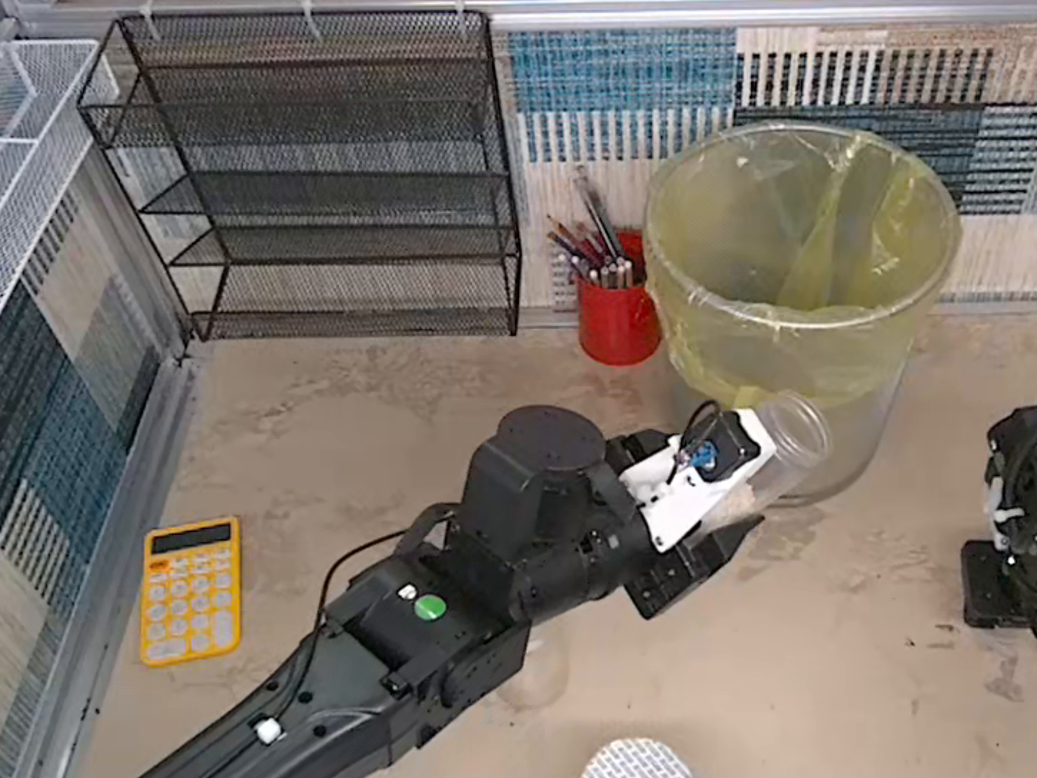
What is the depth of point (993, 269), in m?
1.24
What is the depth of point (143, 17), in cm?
92.8
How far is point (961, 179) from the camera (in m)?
1.15
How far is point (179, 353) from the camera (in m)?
1.24
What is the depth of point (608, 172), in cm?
112.6
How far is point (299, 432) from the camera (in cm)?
114.1
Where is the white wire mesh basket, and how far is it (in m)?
(27, 116), 0.934 m
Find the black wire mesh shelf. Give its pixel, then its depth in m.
(296, 175), 1.123 m
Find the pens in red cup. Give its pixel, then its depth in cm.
(608, 263), 104.5 cm
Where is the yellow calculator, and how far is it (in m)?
(193, 575), 1.009 m
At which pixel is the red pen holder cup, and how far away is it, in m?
(620, 332), 1.178 m
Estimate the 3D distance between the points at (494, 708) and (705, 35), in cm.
63.9
